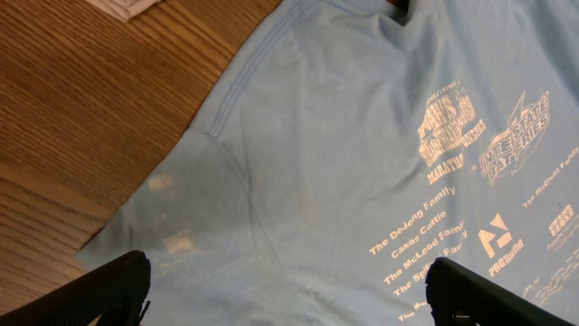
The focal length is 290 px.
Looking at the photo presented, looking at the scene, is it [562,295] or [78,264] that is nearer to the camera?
[78,264]

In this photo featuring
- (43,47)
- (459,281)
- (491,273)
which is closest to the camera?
(459,281)

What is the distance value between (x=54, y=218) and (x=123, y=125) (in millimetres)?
86

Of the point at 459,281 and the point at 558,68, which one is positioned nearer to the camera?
the point at 459,281

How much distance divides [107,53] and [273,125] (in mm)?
133

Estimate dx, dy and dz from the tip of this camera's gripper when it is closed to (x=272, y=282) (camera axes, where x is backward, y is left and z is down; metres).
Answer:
(-0.173, 0.015, 0.075)

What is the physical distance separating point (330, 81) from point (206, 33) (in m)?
0.108

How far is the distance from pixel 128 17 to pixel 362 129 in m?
0.204

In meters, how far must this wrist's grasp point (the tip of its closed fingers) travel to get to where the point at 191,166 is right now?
0.165

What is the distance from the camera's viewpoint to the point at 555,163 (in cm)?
33.9

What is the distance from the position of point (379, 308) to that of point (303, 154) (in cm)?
18.2

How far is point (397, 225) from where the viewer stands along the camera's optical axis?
0.292 meters

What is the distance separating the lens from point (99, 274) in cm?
7.3

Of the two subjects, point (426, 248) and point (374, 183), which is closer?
point (374, 183)

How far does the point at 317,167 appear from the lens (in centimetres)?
25.9

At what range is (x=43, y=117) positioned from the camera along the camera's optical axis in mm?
206

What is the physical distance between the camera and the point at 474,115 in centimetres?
30.1

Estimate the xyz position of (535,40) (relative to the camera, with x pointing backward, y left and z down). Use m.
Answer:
(-0.308, -0.259, -0.130)

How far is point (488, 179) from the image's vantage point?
1.037ft

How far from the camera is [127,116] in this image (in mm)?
220

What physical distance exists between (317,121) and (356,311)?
195 mm

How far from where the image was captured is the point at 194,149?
236 mm

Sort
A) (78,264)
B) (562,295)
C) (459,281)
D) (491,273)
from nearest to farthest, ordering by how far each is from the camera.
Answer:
(459,281) < (78,264) < (491,273) < (562,295)

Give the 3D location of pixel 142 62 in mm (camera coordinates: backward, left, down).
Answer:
(-217, 110, -76)

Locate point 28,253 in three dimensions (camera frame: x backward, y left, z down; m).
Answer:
(-0.216, 0.194, 0.066)

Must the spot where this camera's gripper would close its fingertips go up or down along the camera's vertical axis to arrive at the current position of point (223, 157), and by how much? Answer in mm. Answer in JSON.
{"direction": "up", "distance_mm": 39}

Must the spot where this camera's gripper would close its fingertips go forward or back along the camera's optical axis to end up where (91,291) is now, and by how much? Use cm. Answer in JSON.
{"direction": "back", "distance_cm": 2.7}
